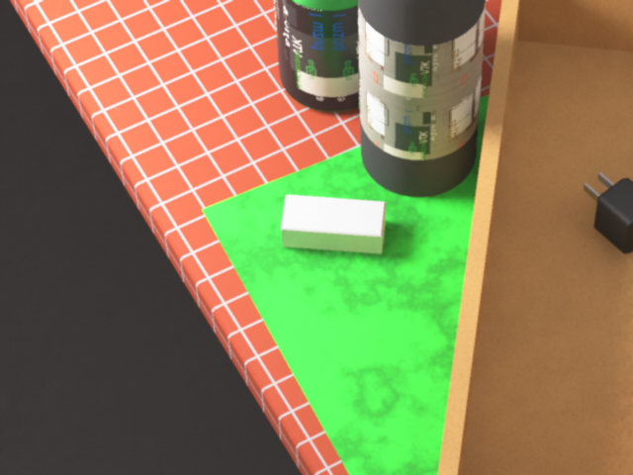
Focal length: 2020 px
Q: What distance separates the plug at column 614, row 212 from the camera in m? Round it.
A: 1.2 metres
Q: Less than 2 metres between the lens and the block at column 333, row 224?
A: Yes
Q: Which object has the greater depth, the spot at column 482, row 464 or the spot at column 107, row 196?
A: The spot at column 107, row 196
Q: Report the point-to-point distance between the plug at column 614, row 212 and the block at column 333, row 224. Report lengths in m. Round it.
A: 0.2 metres
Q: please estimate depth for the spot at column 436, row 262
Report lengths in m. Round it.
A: 1.3 metres
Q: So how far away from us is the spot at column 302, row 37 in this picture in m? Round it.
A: 1.3 metres
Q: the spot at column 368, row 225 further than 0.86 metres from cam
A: Yes
